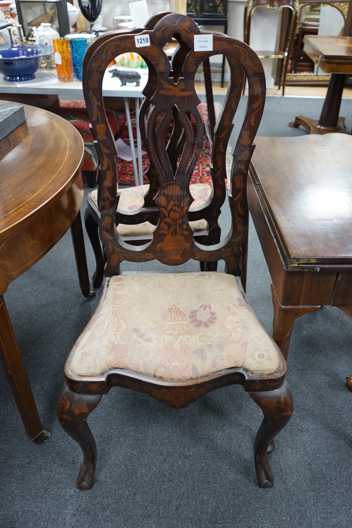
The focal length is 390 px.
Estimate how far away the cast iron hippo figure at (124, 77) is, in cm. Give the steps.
Edges: (108, 72), (140, 75)
True size ~ 18.1 cm
Size in the image = sqrt((140 - 108)**2 + (75 - 72)**2) = 32 px
Depth = focal length * true size / size in the image = 390 * 18.1 / 32 = 220.6 cm
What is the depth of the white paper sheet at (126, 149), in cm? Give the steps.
Edges: (115, 140), (143, 155)
True size ~ 24.2 cm
Size in the image = sqrt((143 - 115)**2 + (155 - 140)**2) = 32 px
Depth = focal length * true size / size in the image = 390 * 24.2 / 32 = 294.9 cm
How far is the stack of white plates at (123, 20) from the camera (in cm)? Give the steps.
Edges: (112, 22), (131, 19)
True size ~ 15.0 cm
Size in the image = sqrt((131 - 112)**2 + (22 - 19)**2) = 19 px
Depth = focal length * true size / size in the image = 390 * 15.0 / 19 = 307.9 cm
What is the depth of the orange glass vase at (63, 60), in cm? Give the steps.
Edges: (60, 37), (65, 82)
True size ~ 25.6 cm
Size in the image = sqrt((65 - 60)**2 + (82 - 37)**2) = 45 px
Depth = focal length * true size / size in the image = 390 * 25.6 / 45 = 221.9 cm
